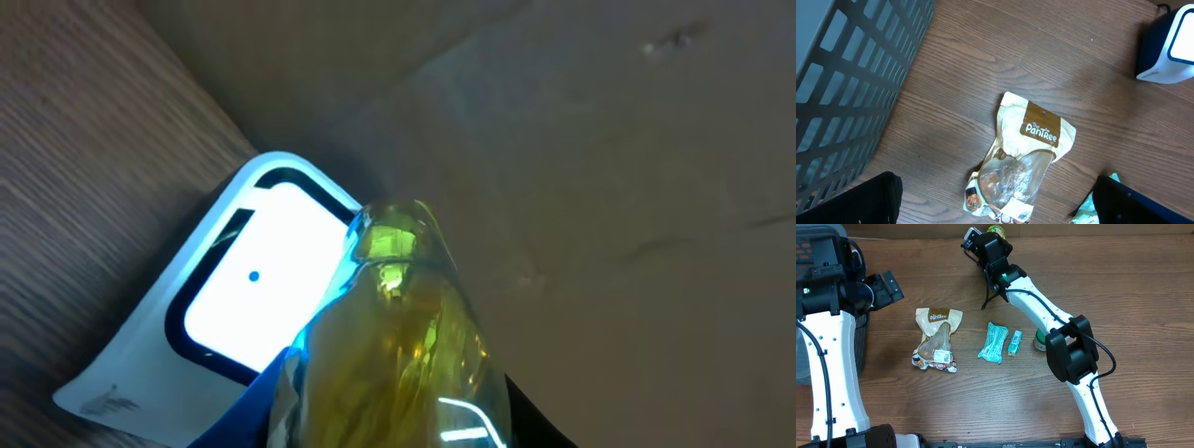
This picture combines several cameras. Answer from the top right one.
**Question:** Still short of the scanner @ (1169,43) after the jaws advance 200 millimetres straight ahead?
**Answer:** yep

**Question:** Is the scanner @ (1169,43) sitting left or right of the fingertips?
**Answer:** right

